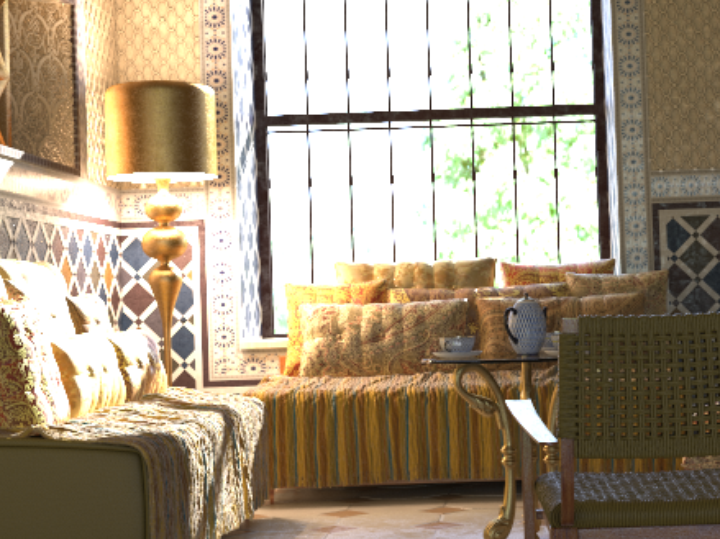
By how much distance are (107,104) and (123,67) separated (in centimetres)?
107

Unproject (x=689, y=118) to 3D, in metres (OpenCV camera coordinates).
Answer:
(2.42, -1.11, 10.51)

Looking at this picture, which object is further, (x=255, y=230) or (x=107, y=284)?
(x=255, y=230)

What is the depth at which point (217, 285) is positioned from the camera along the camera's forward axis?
10.8 meters

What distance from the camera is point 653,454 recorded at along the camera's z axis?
13.6ft

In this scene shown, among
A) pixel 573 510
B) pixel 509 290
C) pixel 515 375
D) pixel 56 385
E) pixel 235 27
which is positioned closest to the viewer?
pixel 573 510

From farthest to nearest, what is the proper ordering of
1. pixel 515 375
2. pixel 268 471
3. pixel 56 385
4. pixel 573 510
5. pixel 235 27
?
pixel 235 27 > pixel 515 375 > pixel 268 471 > pixel 56 385 > pixel 573 510

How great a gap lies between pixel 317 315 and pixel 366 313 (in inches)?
13.3

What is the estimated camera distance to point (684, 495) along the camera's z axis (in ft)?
14.4

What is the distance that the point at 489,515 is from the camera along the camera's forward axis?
854 centimetres

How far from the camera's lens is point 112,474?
6159 mm

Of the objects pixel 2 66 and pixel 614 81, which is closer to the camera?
pixel 2 66

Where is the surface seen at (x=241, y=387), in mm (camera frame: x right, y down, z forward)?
(-857, 866, 10790)

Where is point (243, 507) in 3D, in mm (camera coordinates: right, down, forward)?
(-610, 1260, 7797)

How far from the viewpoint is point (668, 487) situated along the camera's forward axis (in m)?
4.57

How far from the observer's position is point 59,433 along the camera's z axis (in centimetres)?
628

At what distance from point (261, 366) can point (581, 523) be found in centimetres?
659

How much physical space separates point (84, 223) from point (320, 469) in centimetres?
233

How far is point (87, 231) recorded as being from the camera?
396 inches

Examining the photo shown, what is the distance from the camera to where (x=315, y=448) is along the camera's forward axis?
9379 mm

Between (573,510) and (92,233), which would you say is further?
(92,233)

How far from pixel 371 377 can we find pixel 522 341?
102 inches

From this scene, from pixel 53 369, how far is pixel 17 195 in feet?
7.29
